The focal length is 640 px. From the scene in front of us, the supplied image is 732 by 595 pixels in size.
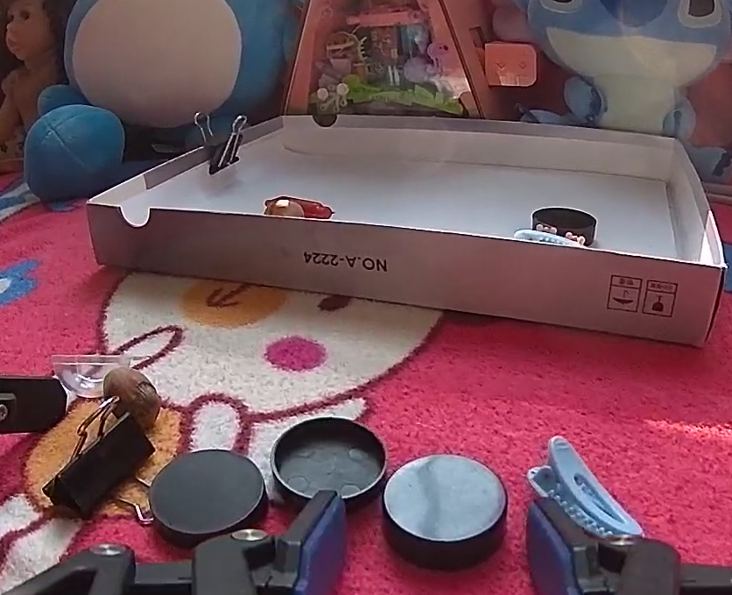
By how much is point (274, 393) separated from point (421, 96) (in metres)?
0.322

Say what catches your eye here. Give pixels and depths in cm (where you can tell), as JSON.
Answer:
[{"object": "binder clip", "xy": [223, 147], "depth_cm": 42.2}, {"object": "blue hair clip", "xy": [580, 493]}, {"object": "black round cap", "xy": [444, 511], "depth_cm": 16.0}]

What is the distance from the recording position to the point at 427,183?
0.419m

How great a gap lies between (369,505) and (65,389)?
132 millimetres

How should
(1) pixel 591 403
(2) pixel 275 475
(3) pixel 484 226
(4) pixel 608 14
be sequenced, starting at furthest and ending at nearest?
(4) pixel 608 14
(3) pixel 484 226
(1) pixel 591 403
(2) pixel 275 475

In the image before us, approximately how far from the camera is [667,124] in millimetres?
411

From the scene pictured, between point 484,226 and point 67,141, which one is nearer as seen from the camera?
point 484,226

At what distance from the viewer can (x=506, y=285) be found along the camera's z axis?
25.2cm

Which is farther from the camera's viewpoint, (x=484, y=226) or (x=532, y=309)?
(x=484, y=226)

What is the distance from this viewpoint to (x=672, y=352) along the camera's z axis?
23.2cm

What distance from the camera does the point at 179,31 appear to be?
47.1 centimetres

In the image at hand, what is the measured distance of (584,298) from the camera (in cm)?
24.2

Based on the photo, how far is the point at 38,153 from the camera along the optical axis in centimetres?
42.6

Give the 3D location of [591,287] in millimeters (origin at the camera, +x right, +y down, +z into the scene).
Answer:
(85, -4, 239)

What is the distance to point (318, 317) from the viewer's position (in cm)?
26.9

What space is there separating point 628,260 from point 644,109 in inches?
9.44

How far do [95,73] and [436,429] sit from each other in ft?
1.445

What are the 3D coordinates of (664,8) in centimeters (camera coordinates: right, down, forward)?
(19.2, -19.7, 37.2)
